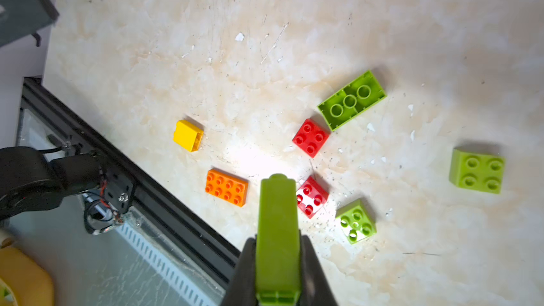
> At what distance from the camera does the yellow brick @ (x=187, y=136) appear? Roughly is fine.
13 inches
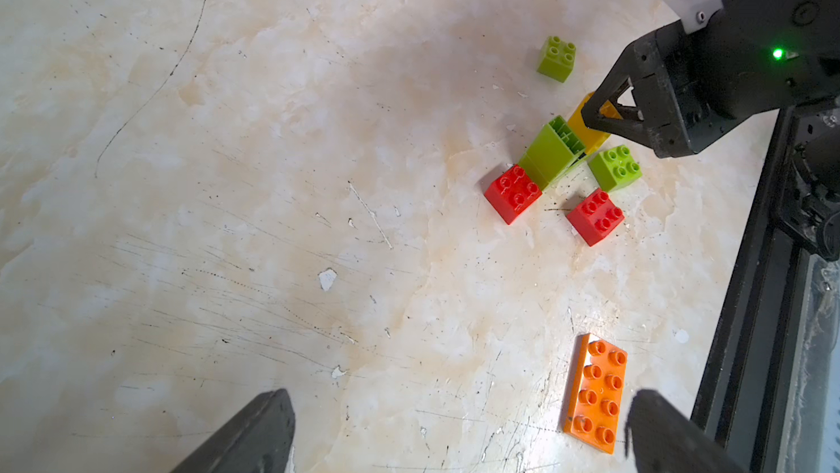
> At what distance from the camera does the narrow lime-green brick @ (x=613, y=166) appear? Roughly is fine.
13 inches
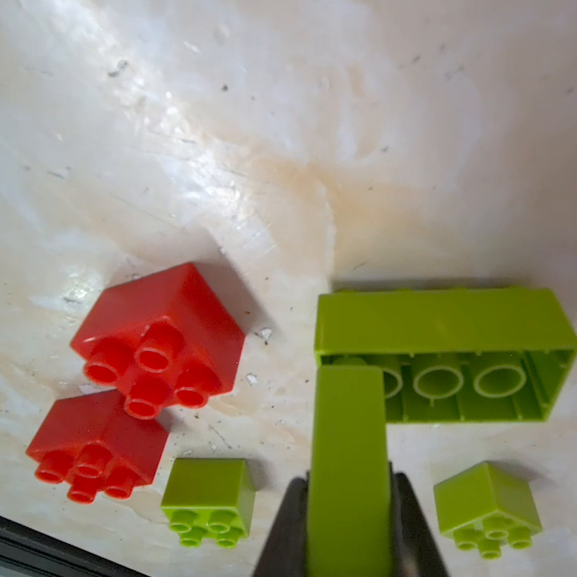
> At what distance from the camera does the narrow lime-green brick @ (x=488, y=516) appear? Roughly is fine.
7 inches
